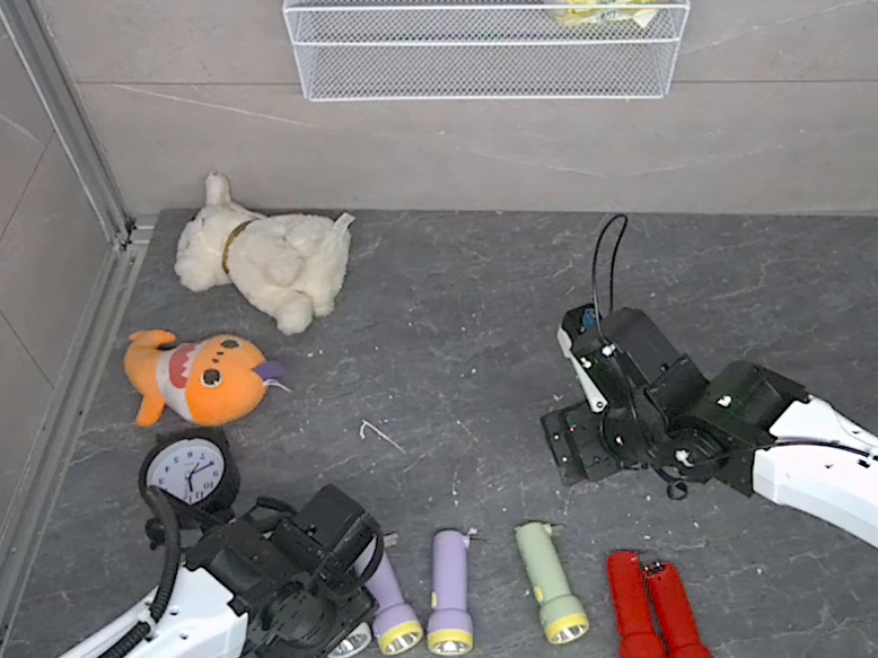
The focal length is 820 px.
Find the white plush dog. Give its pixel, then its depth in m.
(289, 269), 1.035 m
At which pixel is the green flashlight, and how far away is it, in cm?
(565, 622), 82.8 cm
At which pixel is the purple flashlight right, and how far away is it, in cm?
(451, 628), 82.1 cm
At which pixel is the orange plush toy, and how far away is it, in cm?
(218, 379), 95.2 cm
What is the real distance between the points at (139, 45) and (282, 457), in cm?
55.0
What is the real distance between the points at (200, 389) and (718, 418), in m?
0.618
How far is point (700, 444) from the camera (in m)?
0.559
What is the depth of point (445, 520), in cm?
93.3
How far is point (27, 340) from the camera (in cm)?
103.4
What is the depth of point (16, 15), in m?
0.970
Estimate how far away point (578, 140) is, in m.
1.166
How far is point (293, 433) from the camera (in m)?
1.005
